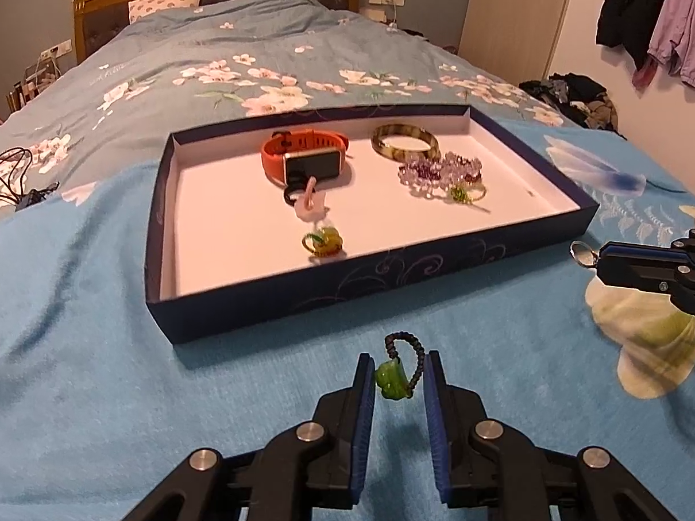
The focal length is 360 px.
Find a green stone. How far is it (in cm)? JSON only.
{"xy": [391, 375], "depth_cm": 12.3}
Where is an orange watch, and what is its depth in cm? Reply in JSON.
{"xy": [295, 158], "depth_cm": 22.9}
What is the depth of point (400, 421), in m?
0.143
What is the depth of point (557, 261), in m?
0.234
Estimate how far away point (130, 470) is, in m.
0.099
